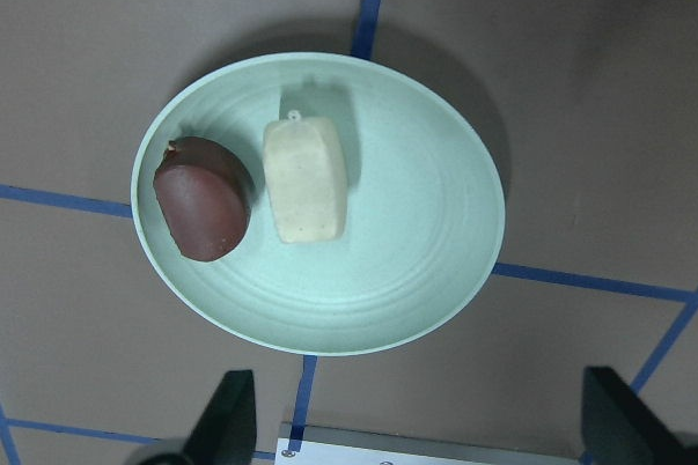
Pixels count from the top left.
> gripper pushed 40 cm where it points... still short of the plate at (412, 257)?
No.
